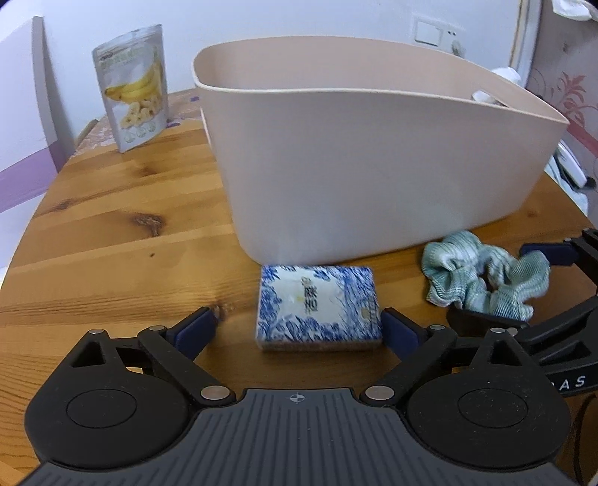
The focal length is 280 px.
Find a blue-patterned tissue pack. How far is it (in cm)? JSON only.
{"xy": [310, 307], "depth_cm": 13.9}
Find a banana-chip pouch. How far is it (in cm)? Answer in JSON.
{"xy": [129, 63], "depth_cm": 23.7}
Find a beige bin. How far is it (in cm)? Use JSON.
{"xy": [347, 147], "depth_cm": 10.1}
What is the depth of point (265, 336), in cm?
13.1
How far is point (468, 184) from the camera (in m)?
0.139
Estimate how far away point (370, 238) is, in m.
0.157
